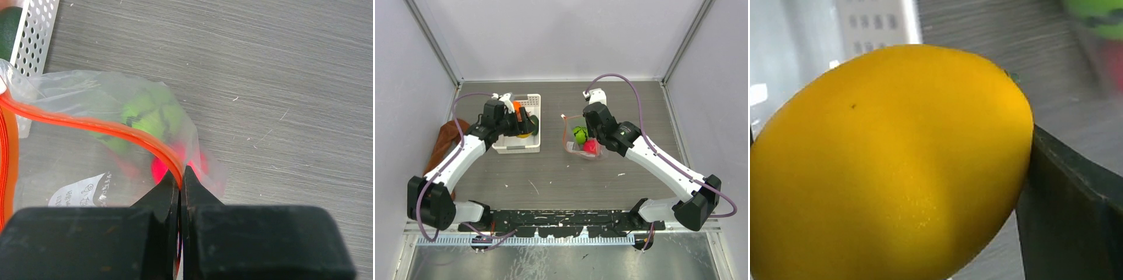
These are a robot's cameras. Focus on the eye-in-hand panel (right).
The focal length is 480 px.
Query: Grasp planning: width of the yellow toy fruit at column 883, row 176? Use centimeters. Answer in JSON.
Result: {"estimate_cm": 5.6}
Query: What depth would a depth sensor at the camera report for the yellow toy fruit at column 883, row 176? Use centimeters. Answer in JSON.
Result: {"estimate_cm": 10.3}
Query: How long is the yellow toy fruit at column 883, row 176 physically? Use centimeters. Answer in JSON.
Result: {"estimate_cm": 8.0}
